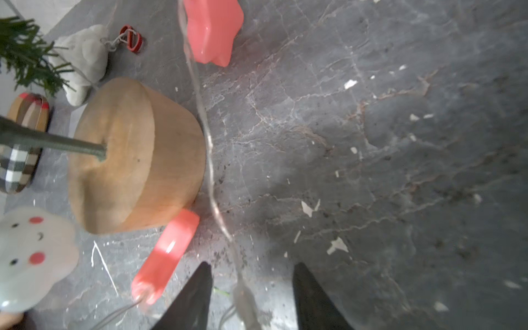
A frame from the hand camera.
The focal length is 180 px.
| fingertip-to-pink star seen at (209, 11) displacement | left by 3.1 centimeters, then up by 11.8 centimeters, then forward by 9.0 centimeters |
